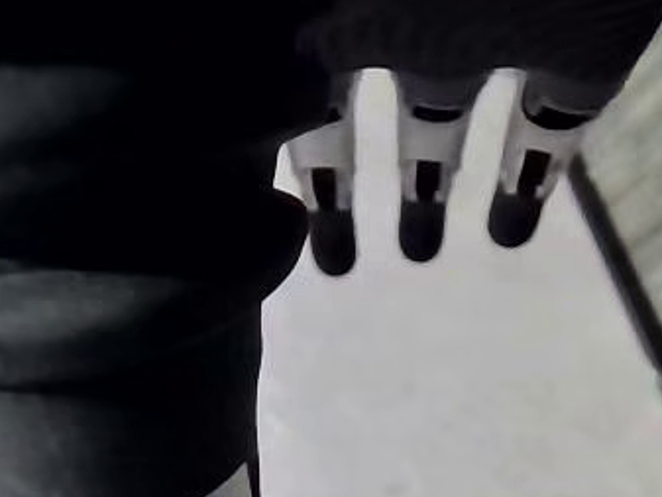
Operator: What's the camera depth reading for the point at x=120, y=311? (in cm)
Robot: 5.7cm
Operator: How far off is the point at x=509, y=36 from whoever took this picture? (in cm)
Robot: 7.0cm
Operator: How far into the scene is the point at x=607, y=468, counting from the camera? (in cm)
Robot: 52.5cm
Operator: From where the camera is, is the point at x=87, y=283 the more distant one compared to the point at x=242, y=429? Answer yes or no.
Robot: no
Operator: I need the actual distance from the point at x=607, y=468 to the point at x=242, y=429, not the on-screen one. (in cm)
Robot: 56.2cm
